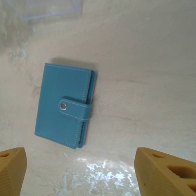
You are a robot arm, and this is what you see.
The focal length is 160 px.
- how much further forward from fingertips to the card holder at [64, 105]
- 0.111 m
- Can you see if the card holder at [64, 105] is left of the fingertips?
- Yes
